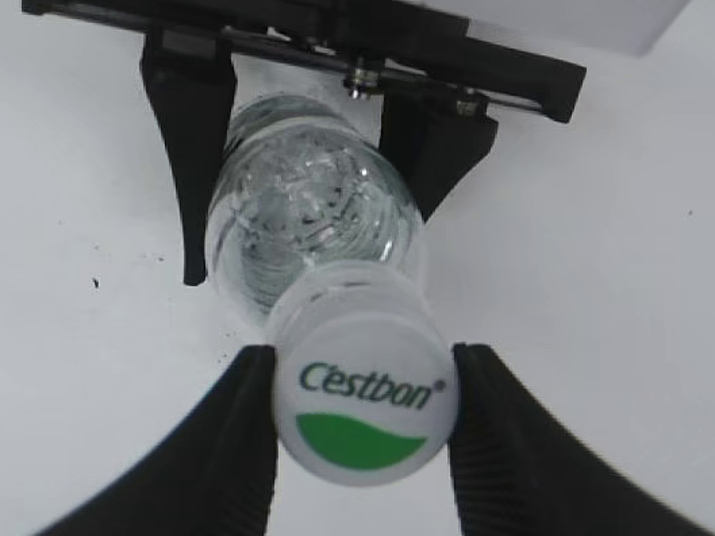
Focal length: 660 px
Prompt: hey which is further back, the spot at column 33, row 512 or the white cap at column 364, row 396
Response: That's the spot at column 33, row 512.

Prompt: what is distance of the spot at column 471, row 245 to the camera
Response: It's about 0.306m away.

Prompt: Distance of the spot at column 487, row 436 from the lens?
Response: Close to 0.094m.

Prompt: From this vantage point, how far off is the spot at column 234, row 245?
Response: The spot at column 234, row 245 sits about 0.177m away.

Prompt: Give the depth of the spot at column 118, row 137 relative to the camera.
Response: Depth: 0.258m.

